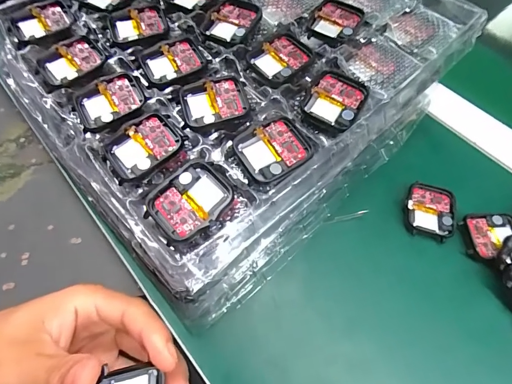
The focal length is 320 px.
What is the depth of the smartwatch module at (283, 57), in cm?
23.1
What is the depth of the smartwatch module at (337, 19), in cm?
25.0
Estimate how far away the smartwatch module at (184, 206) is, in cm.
18.3
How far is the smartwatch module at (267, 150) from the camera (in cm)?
19.9
